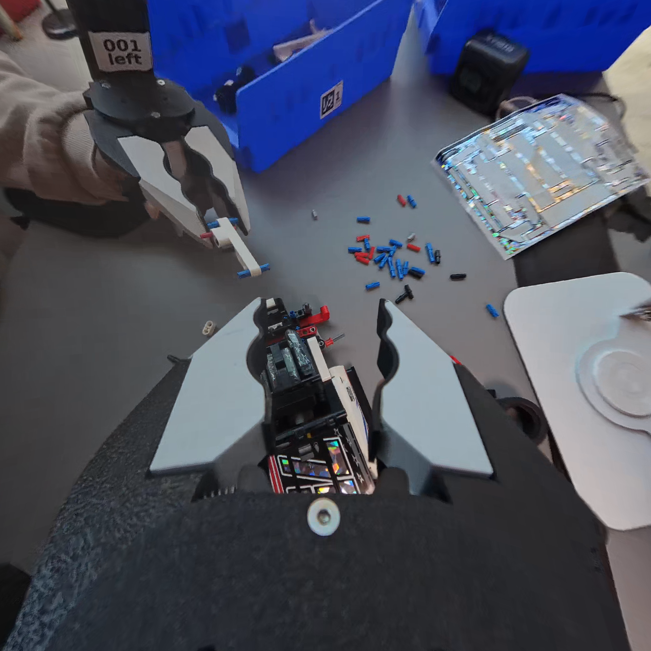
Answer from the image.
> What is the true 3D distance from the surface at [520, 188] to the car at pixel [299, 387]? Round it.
approximately 34 cm
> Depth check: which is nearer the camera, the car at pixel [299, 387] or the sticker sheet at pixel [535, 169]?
the car
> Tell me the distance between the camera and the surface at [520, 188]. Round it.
approximately 32 cm
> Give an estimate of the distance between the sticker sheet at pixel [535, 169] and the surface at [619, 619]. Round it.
approximately 43 cm
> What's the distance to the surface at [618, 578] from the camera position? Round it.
approximately 22 cm
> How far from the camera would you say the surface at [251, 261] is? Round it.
approximately 19 cm
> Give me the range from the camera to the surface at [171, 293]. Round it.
approximately 30 cm
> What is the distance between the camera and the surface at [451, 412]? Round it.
approximately 7 cm
